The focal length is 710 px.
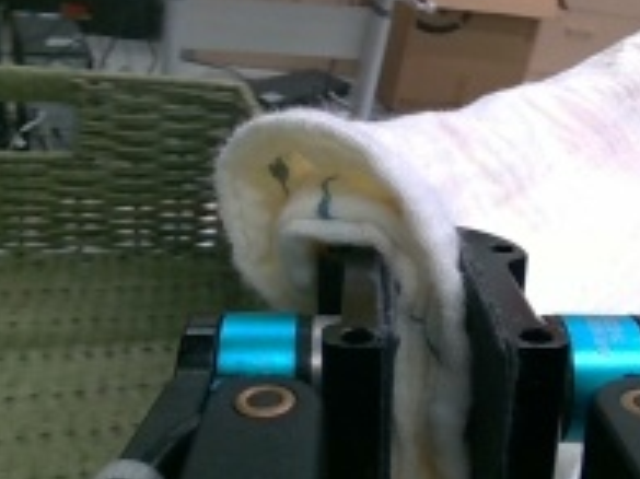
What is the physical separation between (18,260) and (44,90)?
0.104 m

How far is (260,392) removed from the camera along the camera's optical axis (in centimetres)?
7.1

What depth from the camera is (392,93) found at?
2.573m

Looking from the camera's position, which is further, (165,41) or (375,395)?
(165,41)

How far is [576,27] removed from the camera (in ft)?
9.631

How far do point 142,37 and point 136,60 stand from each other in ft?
0.855

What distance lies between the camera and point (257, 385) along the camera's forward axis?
0.071 metres

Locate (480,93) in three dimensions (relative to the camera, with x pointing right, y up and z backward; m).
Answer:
(0.598, 0.540, -2.636)

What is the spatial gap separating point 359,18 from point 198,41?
0.459m

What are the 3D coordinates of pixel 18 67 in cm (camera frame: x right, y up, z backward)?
(-15.4, 8.8, -37.0)

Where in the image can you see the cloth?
[566, 191]

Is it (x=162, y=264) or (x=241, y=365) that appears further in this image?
(x=162, y=264)

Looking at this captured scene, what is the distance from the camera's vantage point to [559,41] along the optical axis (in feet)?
9.682

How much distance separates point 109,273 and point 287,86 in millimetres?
2133

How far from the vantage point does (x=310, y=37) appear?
6.661 ft

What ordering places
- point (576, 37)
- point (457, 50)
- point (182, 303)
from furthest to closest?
point (576, 37) → point (457, 50) → point (182, 303)

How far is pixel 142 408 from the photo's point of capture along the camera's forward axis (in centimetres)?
34.1

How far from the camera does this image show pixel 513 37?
8.335 feet
